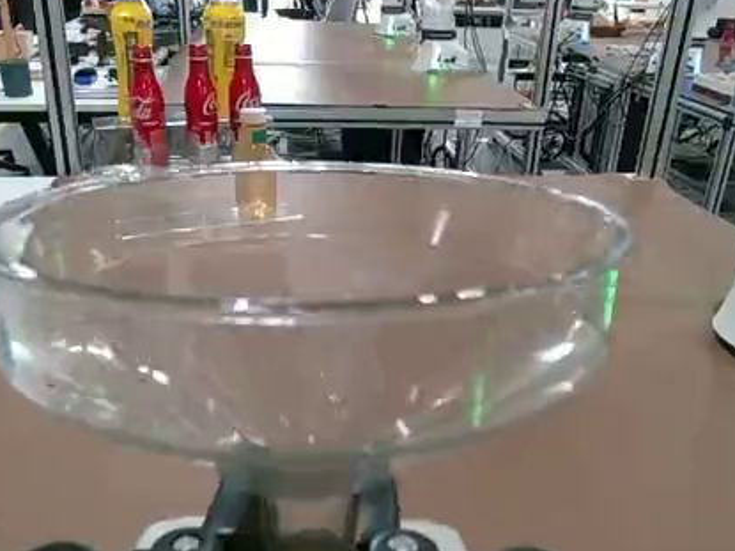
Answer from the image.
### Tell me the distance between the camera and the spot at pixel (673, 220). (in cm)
122.1 cm

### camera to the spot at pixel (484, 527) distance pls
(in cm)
55.6 cm

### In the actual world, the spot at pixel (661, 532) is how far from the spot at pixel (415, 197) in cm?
47.9 cm

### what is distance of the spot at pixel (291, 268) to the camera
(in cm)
20.1 cm

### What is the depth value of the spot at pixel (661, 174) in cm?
158.0 cm

